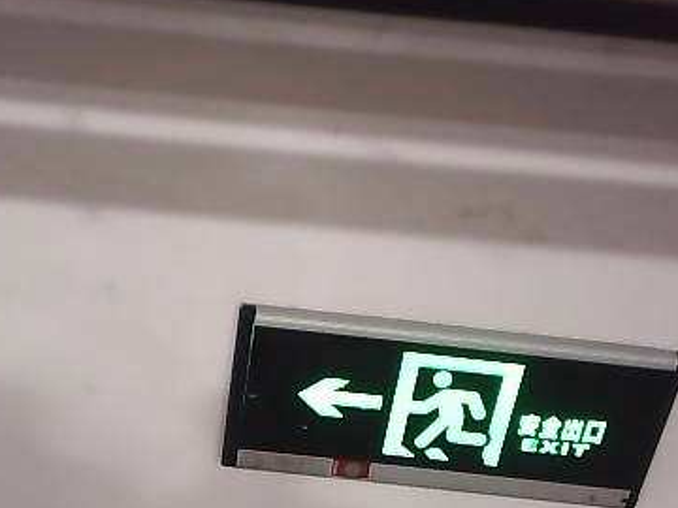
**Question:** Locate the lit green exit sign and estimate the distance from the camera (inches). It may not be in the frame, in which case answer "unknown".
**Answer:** [456, 407], 29.5 in

